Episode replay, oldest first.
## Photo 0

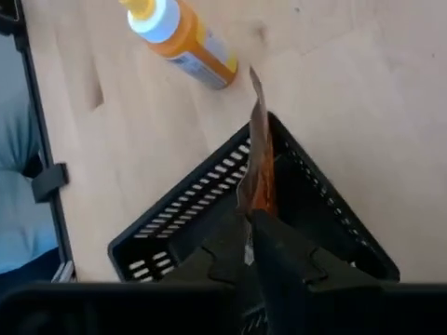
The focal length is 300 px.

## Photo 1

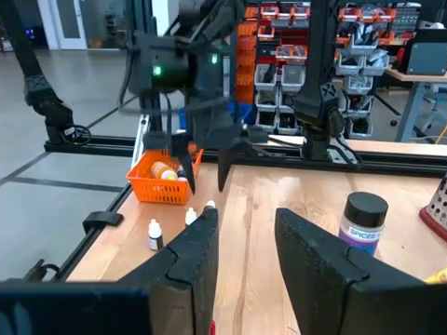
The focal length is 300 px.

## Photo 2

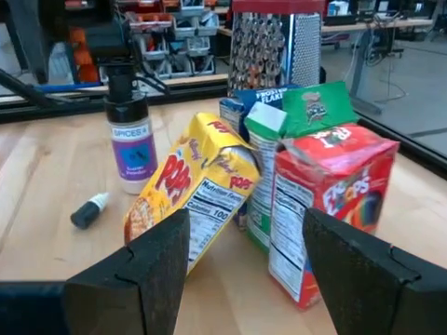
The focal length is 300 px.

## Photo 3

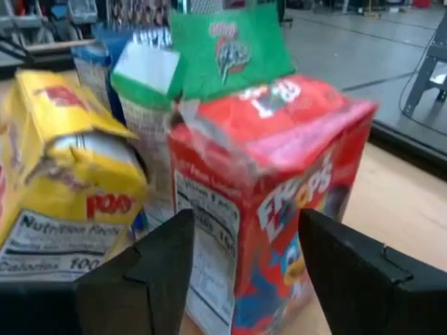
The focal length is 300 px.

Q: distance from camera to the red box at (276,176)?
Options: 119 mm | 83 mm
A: 83 mm
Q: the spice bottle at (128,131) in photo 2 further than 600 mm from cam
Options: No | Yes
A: No
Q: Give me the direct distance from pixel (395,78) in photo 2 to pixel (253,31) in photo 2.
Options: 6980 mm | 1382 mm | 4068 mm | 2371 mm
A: 4068 mm
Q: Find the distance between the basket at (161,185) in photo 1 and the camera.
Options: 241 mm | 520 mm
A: 520 mm
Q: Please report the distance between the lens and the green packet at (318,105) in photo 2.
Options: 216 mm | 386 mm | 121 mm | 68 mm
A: 216 mm
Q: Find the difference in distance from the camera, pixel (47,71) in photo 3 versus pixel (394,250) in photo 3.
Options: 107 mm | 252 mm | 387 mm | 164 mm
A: 387 mm
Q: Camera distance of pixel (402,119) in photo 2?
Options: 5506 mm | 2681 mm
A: 2681 mm
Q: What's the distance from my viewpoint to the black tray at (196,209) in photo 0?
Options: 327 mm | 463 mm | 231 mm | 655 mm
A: 231 mm
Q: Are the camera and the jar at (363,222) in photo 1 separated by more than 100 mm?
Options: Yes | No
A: Yes
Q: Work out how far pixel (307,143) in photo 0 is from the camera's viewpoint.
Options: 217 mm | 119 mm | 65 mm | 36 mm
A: 217 mm
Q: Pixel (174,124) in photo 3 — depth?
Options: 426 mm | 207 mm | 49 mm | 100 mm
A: 100 mm
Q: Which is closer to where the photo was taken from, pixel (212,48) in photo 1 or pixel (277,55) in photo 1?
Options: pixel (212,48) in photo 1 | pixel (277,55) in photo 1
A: pixel (212,48) in photo 1
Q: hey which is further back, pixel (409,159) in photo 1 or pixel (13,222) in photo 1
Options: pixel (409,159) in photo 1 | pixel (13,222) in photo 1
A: pixel (13,222) in photo 1
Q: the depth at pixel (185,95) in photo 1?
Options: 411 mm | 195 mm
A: 411 mm
